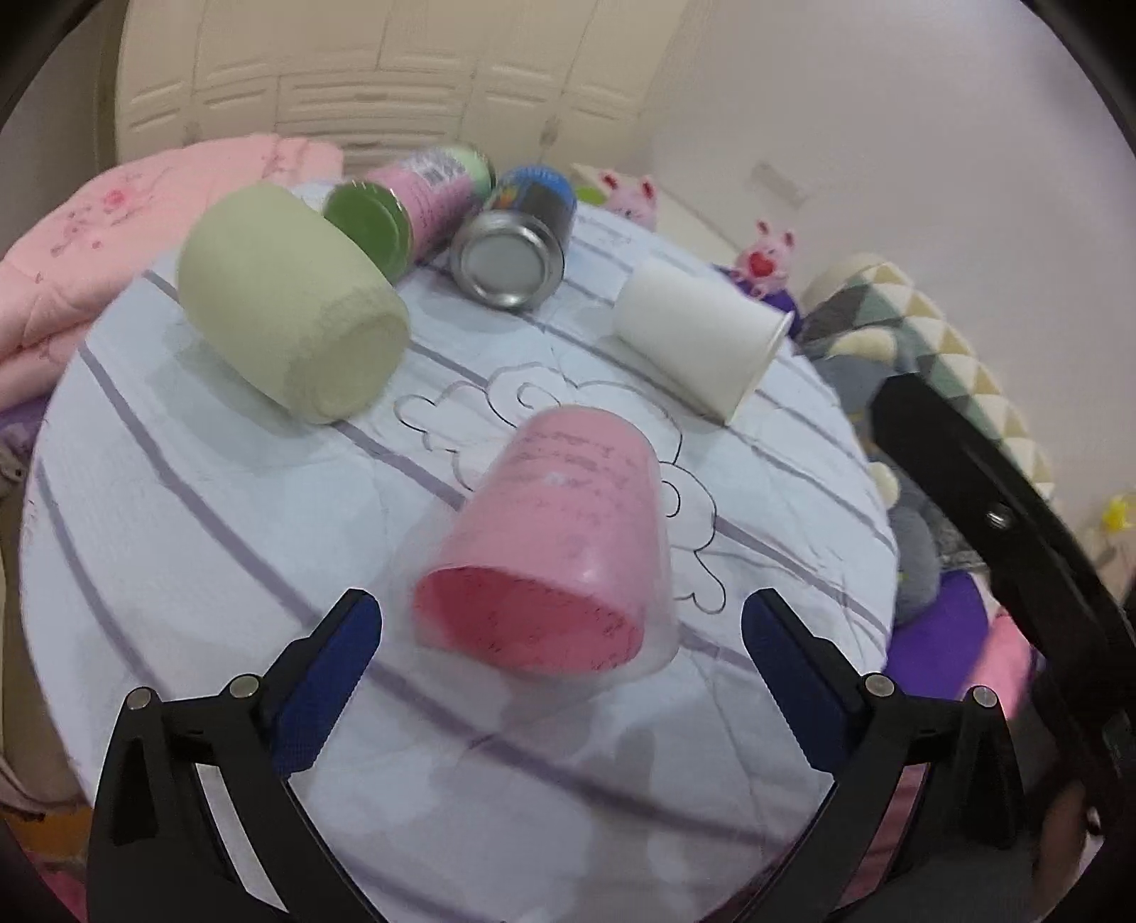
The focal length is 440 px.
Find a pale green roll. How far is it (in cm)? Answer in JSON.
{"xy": [290, 302], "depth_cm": 12.2}
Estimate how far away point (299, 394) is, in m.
0.136
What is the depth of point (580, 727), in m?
0.122
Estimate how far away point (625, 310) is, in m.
0.230
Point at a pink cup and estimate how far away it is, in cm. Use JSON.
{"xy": [550, 575], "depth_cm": 8.9}
